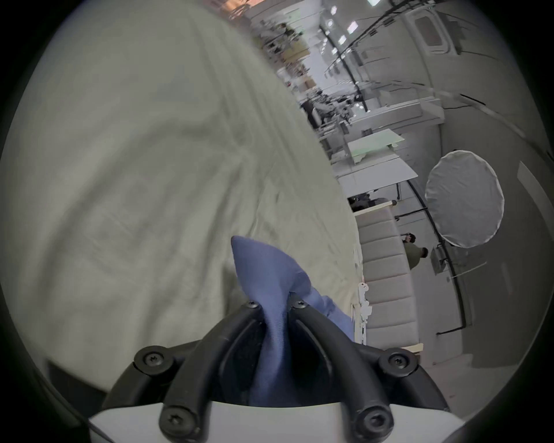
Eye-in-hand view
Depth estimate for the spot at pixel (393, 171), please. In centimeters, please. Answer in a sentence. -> The spot at pixel (393, 171) sits about 263.0 cm away.
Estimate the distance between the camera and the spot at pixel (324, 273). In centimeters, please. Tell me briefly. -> Approximately 38.8 cm.
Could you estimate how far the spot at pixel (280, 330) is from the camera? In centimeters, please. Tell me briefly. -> About 8.1 cm from the camera.
